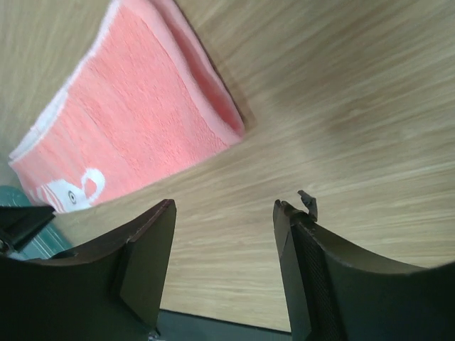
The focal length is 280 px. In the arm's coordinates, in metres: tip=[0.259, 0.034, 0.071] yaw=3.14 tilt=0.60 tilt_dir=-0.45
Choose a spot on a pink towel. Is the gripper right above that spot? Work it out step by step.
Pink towel: pixel (144, 109)
Going straight down, the gripper lands at: (270, 153)
Offset right in the image ≈ -0.111 m
Offset up in the image ≈ 0.009 m
Image right, in the arm's axes = (cos(yaw), sin(yaw)) = (cos(3.14), sin(3.14)) = (-1.000, 0.002)
Image up, in the arm's axes = (-sin(yaw), cos(yaw)) = (-0.002, -1.000)
Move = offset right × image right + offset up × image up = -0.111 × (-1.000, 0.002) + 0.009 × (-0.002, -1.000) = (0.111, -0.009) m
Goal = tip + move = (0.259, 0.034) + (0.111, -0.009) = (0.370, 0.025) m
Length of the move = √(0.111² + (-0.009)²) = 0.111 m
Lined up (within 0.02 m)? 0.111 ≥ 0.02, so no
